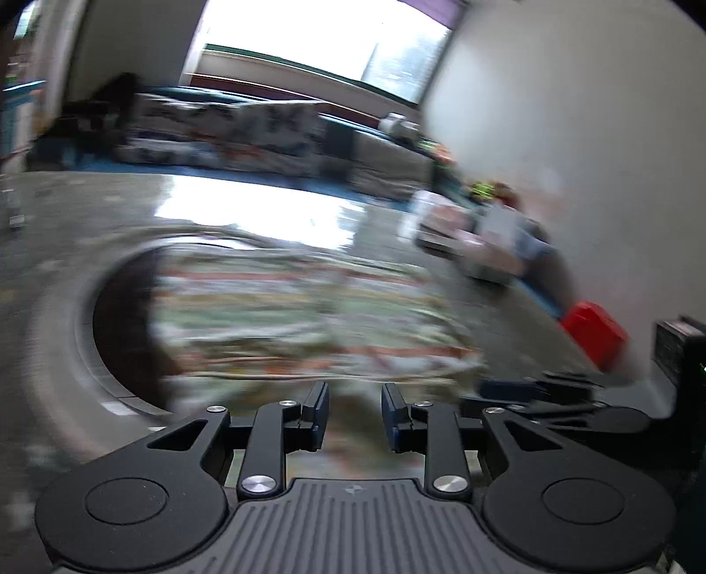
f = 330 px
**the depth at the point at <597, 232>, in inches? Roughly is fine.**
Roughly 56 inches.

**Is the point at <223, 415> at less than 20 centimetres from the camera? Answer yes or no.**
yes

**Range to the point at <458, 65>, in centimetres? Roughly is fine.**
Roughly 222 centimetres.

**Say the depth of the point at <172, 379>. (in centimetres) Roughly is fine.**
The point at <172, 379> sits about 20 centimetres away.

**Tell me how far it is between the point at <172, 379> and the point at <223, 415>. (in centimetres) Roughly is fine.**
They're about 14 centimetres apart.

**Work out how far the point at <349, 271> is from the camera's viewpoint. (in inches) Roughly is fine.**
I'd say 16 inches.

